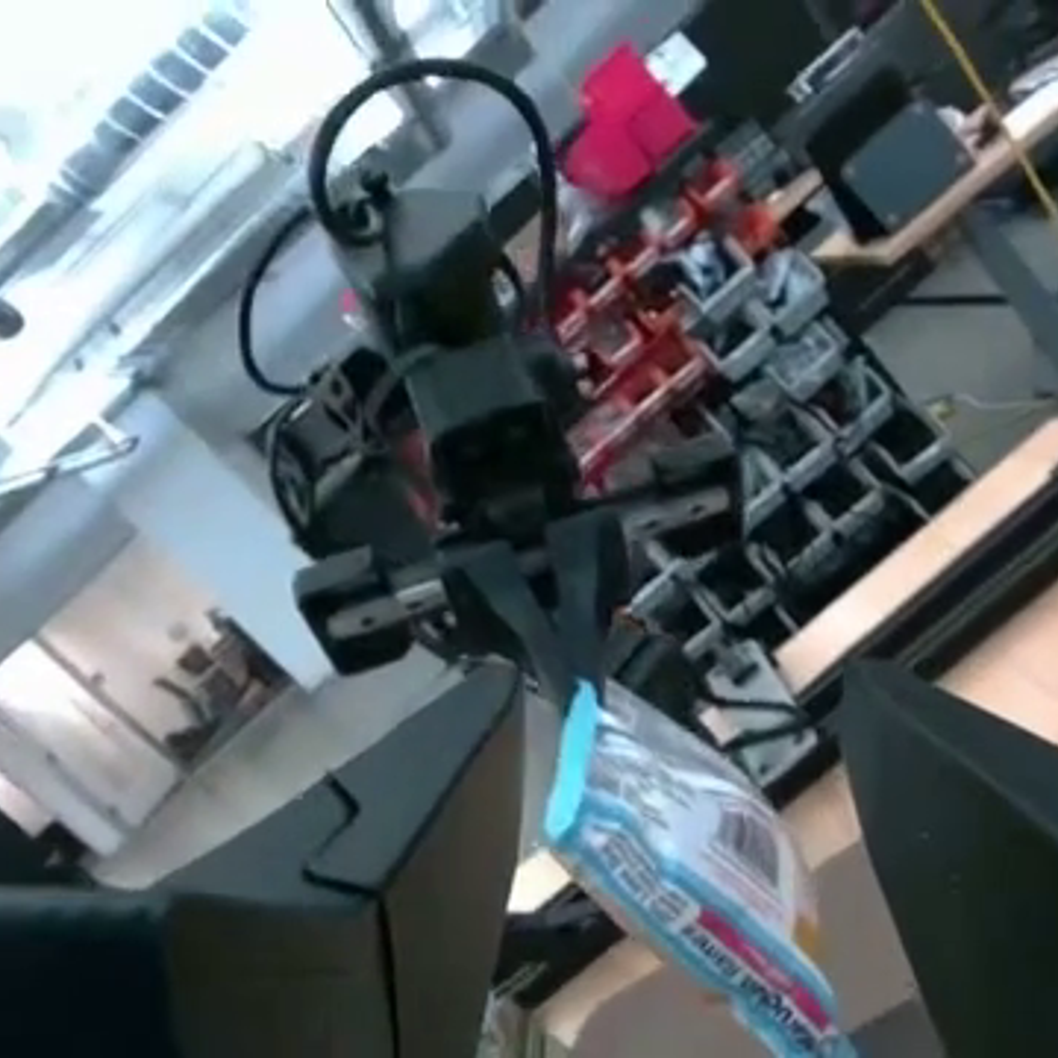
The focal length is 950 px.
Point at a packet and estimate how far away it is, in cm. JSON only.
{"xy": [665, 833], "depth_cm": 28.4}
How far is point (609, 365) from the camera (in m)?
2.195
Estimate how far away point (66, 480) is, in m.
4.650
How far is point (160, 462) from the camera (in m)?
4.798
